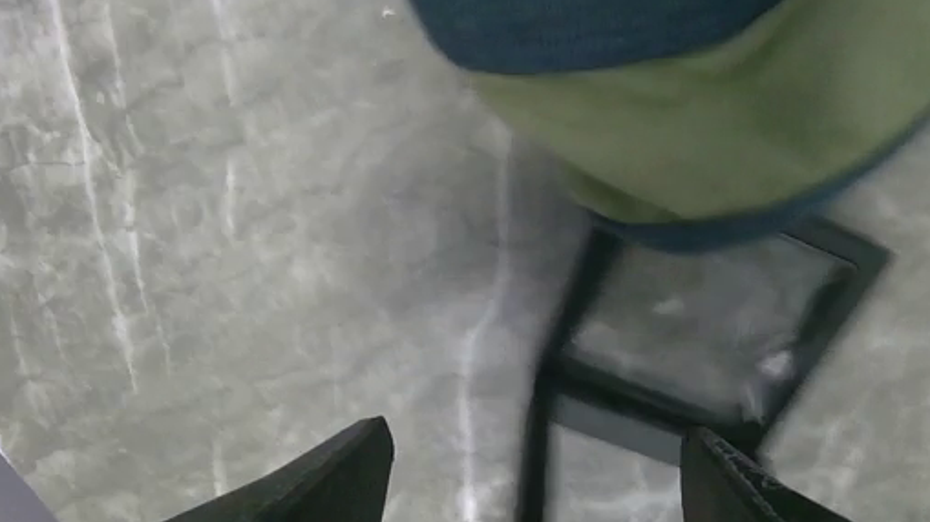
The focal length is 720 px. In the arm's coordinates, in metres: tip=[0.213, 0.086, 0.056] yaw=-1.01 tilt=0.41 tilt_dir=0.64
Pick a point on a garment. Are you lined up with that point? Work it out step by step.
Garment: pixel (753, 123)
Going straight down, the gripper lands at: (548, 338)
Error right in the image: about 0.043 m
Error up in the image: about 0.061 m
Image right, in the arm's axes = (cos(yaw), sin(yaw)) = (cos(-1.01), sin(-1.01)) = (0.532, -0.847)
Image up, in the arm's axes = (-sin(yaw), cos(yaw)) = (0.847, 0.532)
Move = error right * image right + error up * image up = 0.043 * (0.532, -0.847) + 0.061 * (0.847, 0.532) = (0.075, -0.004) m
New position = tip + move = (0.213, 0.086) + (0.075, -0.004) = (0.288, 0.082) m
Length of the move = sqrt(0.075^2 + (-0.004)^2) = 0.075 m
Lined up (within 0.02 m)? 0.075 >= 0.02, so no
